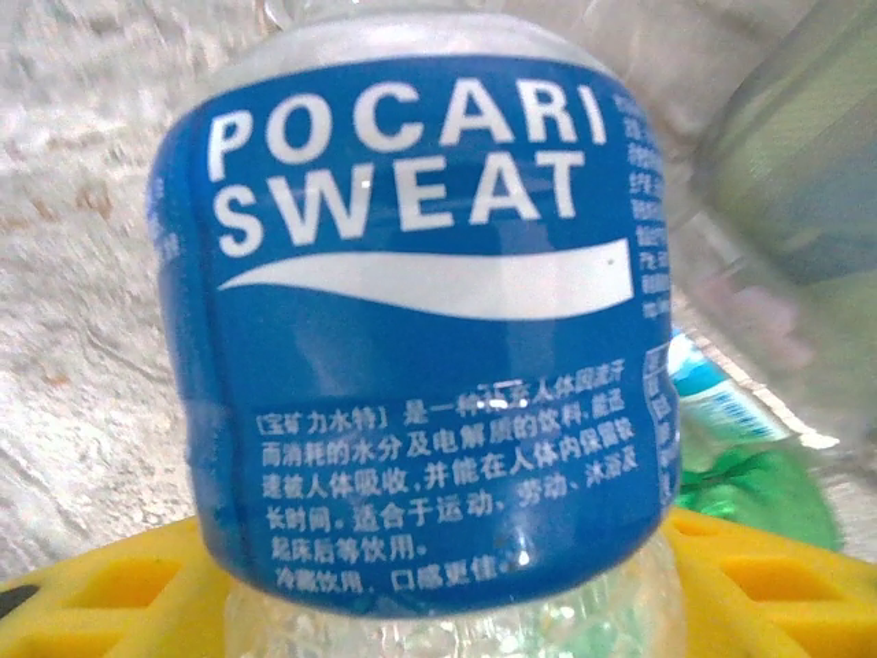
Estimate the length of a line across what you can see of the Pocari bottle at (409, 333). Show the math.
Real span ≈ 6.2 cm
Opposite edges: (169, 342), (669, 325)
Span in the image = √((669 − 169)² + (342 − 325)²) = 500 px
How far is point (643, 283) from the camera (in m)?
0.07
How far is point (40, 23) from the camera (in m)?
0.24
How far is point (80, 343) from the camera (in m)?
0.20
